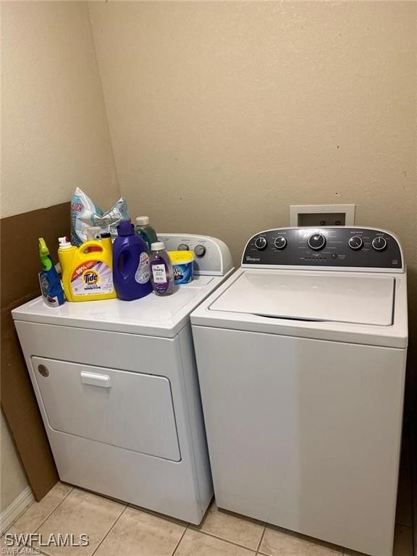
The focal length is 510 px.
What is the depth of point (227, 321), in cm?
158.6
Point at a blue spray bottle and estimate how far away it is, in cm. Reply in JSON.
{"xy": [49, 279], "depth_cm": 181.9}
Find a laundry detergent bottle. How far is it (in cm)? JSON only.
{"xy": [130, 263], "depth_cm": 180.5}
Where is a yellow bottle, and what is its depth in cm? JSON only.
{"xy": [87, 269], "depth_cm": 184.7}
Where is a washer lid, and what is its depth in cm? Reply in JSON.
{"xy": [310, 297], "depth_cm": 166.4}
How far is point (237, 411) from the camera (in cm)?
169.4
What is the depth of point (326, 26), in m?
1.82
